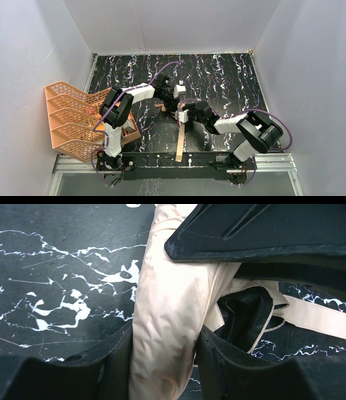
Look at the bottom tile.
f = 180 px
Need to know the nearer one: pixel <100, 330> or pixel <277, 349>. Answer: pixel <100, 330>
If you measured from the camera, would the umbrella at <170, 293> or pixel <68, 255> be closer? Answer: the umbrella at <170, 293>
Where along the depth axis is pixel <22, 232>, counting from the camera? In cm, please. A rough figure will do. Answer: around 13 cm
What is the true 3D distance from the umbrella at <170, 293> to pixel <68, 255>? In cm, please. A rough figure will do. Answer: around 9 cm
